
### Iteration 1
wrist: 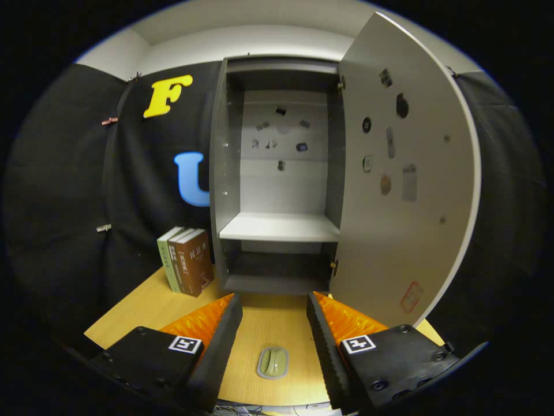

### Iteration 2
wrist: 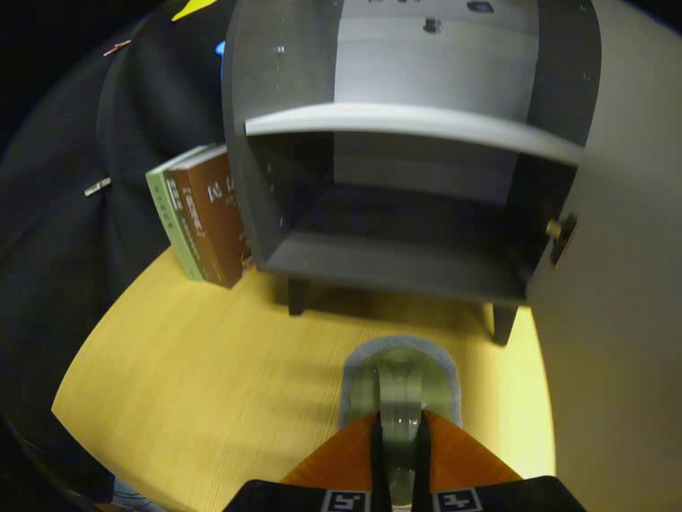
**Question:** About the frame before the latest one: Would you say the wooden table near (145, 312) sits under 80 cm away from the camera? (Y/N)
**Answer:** Y

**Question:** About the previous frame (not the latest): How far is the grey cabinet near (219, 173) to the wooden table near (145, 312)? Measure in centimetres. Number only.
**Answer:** 59.3

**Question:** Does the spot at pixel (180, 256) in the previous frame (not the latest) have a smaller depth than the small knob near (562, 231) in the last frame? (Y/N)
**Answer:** N

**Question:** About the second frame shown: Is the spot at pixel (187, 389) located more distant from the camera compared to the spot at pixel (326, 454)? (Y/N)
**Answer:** Y

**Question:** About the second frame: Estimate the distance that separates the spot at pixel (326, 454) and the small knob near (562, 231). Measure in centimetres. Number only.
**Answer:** 27.4

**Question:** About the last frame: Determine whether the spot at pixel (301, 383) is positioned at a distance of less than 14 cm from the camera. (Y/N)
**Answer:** N

